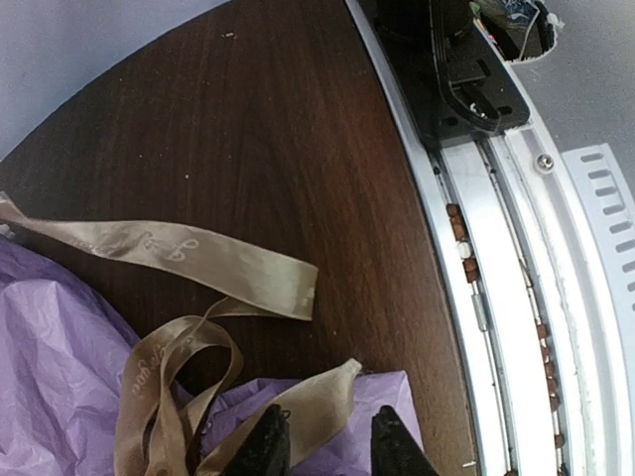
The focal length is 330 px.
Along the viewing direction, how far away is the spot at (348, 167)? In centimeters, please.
18.9 centimeters or so.
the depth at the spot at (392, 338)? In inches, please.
I'd say 6.3 inches.
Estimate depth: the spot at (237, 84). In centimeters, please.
I'd say 23.1 centimeters.
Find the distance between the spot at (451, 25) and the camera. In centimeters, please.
Somewhere near 16.3 centimeters.
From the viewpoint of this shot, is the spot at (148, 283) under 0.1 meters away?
no
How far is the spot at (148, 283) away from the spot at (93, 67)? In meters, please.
About 0.313 meters apart.
